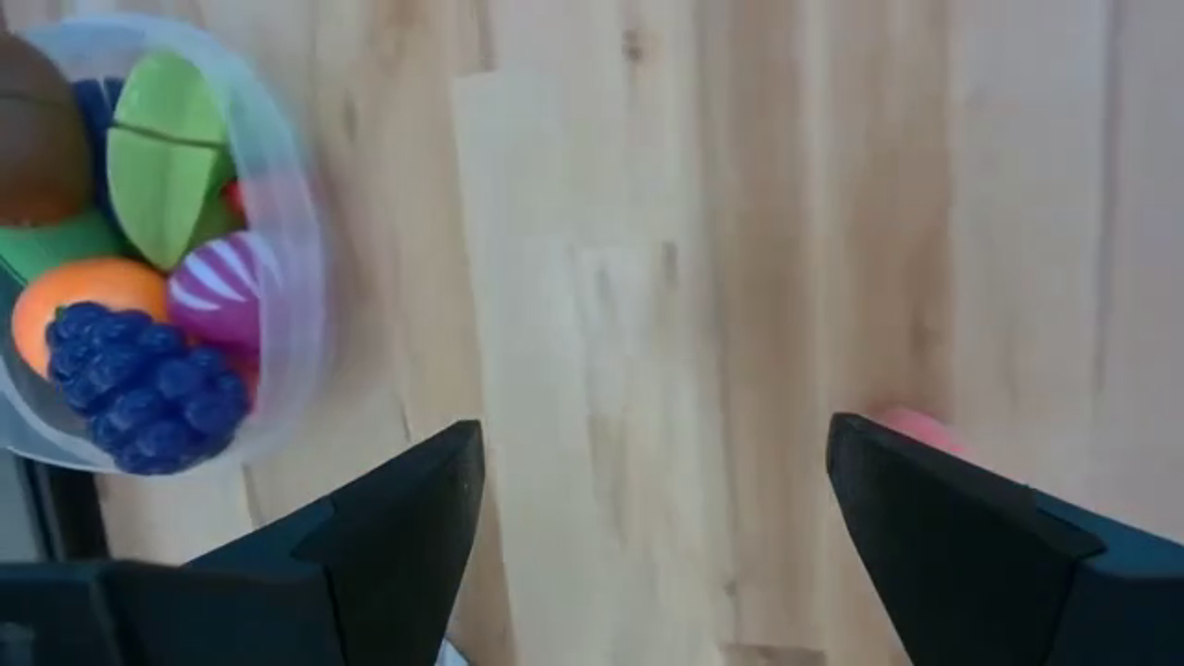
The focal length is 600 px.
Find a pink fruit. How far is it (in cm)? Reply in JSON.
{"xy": [215, 278], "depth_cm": 20.5}
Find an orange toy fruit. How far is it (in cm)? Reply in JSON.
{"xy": [117, 283], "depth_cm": 21.4}
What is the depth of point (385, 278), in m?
0.25
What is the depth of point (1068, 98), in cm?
18.4
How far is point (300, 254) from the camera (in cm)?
21.4
